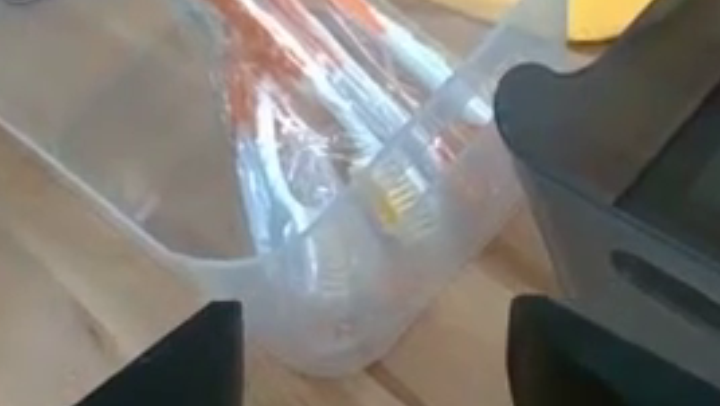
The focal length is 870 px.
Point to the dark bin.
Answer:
[694, 168]

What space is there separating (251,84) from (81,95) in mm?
120

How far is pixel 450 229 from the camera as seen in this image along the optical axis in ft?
0.816

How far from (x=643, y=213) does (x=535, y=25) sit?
0.073 m

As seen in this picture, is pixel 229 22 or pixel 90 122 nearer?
pixel 229 22

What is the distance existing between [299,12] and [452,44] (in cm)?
6.7

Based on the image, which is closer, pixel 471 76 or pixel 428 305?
pixel 471 76

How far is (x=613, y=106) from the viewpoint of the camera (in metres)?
0.247

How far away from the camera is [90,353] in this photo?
283 millimetres

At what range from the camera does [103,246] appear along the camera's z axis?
30.9 centimetres

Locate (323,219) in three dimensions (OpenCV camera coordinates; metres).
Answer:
(-0.008, 0.003, 0.195)

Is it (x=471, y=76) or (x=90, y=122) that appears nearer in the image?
(x=471, y=76)

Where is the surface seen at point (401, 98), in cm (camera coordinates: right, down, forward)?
(1.3, -3.3, 27.2)

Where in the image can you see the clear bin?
(227,213)

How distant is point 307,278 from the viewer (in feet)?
0.689

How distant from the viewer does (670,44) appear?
0.843 feet

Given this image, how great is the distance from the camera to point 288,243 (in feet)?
0.632

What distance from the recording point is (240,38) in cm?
28.0

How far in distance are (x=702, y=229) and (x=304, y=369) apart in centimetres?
12.2
